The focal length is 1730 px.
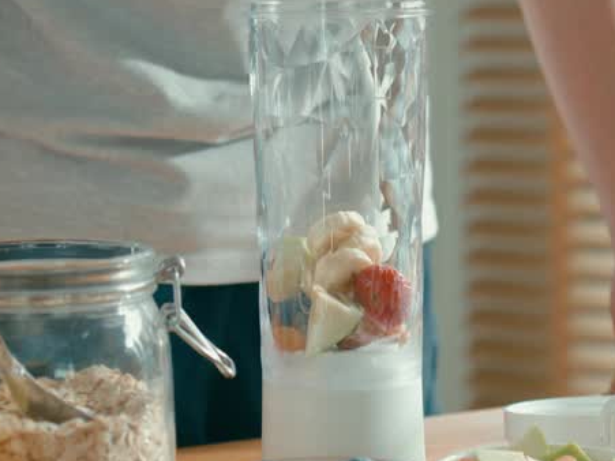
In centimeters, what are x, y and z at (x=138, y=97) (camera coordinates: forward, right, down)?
(131, -13, -10)

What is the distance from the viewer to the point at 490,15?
2963 mm

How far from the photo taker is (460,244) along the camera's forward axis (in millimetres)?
3060

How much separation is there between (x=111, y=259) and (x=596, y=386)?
2186 mm

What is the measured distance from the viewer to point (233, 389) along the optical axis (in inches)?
54.8

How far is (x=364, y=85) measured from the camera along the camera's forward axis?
98cm

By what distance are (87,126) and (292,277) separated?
1.33 feet

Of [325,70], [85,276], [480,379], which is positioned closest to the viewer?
[85,276]

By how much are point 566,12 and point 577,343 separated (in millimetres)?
1527

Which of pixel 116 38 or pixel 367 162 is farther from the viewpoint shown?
pixel 116 38

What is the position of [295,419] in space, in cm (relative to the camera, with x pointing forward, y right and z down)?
(94, -1, 10)

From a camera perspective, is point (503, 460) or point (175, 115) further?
point (175, 115)

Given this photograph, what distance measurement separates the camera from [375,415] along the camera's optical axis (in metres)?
0.94

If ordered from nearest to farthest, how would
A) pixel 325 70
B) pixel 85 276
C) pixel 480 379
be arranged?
pixel 85 276 < pixel 325 70 < pixel 480 379

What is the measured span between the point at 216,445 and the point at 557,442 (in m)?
0.30

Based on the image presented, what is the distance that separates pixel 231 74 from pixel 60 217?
0.17m

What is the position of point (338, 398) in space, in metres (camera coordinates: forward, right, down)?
(0.94, 0.02, 0.09)

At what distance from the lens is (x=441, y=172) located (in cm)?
307

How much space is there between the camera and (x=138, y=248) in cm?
86

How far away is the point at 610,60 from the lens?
4.75 feet

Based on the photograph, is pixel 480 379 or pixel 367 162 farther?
pixel 480 379

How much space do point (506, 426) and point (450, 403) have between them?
6.72 ft

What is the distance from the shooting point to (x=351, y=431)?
0.94 m
